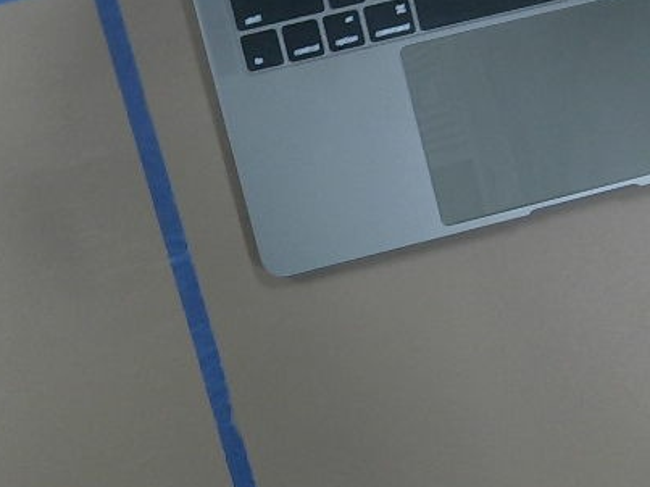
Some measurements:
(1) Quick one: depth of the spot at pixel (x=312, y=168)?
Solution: 33.9cm
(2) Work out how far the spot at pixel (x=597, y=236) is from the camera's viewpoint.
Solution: 35.5cm
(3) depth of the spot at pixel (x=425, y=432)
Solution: 35.5cm
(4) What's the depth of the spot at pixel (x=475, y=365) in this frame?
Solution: 35.5cm
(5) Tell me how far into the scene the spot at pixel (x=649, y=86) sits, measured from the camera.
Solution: 34.7cm
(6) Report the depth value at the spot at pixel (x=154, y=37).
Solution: 33.5cm
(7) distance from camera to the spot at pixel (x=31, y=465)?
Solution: 34.3cm
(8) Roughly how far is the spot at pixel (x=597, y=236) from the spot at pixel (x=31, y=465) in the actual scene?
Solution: 28.1cm
